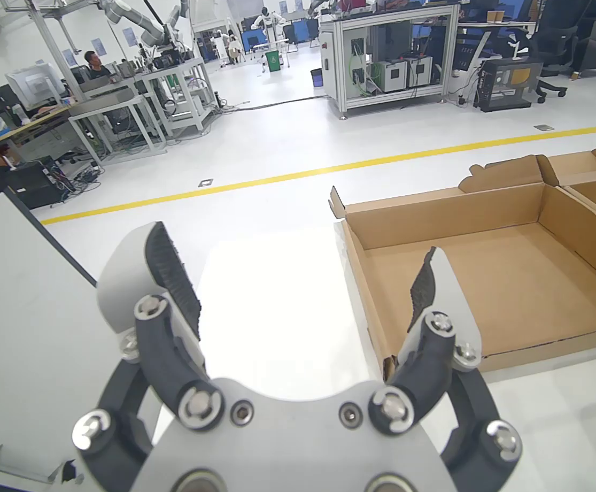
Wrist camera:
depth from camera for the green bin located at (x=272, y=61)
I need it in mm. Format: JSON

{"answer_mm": 5614}

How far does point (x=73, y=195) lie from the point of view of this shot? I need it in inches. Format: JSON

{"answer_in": 103.4}

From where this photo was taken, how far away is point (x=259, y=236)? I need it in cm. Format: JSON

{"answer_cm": 48.5}

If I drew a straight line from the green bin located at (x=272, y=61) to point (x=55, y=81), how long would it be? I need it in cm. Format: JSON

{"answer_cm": 428.3}

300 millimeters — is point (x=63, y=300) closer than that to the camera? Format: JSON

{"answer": false}

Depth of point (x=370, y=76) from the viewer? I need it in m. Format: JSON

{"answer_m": 2.830}

